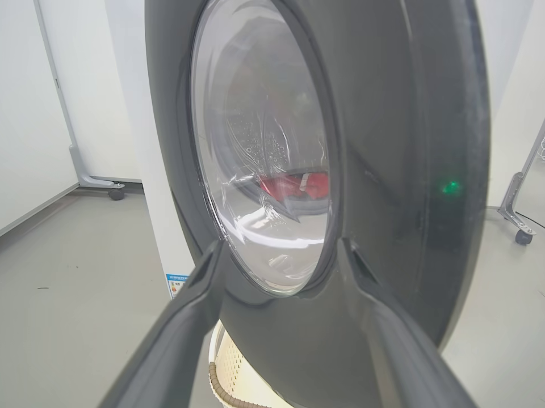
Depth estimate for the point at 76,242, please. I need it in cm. 65.5 cm
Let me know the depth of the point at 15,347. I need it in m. 0.443 m
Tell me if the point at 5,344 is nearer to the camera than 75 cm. yes
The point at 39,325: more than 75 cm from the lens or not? no
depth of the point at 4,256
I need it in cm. 59.5 cm
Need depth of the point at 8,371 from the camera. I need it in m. 0.413 m
